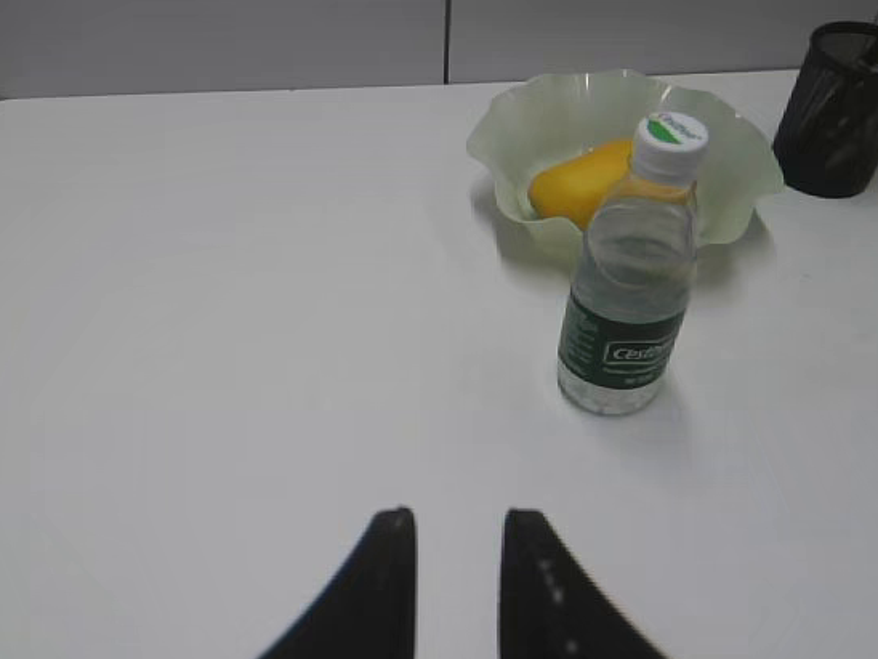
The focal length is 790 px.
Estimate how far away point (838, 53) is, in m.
0.584
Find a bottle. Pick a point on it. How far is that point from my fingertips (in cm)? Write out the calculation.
Where the fingertips would meet: at (458, 589), depth ≈ 12.0 cm
Bottle: at (630, 281), depth ≈ 37.9 cm
Forward = object depth - fingertip depth = 37.9 - 12.0 = 25.9 cm
Right of the fingertips ≈ 8.8 cm
Down from the fingertips ≈ -7.1 cm
Straight-line distance = √(forward² + right² + down²) = √(25.9² + 8.8² + (-7.1)²) = 28.3 cm
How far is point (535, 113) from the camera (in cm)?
60.4
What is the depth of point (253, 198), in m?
0.583
